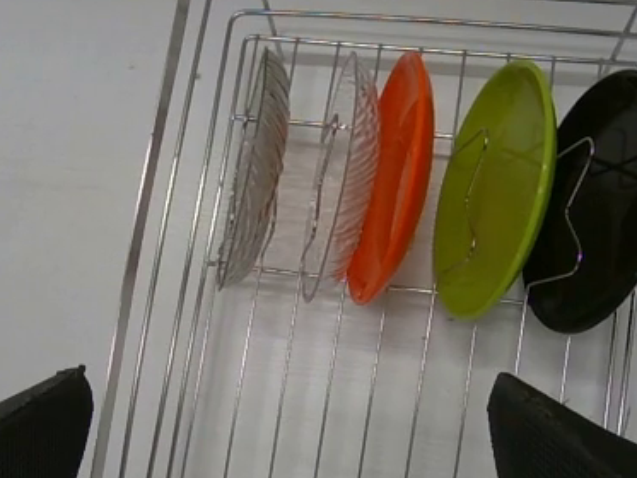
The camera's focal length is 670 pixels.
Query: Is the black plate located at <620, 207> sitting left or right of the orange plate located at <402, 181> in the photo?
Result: right
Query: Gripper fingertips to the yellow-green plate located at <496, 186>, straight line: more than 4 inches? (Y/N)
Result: Y
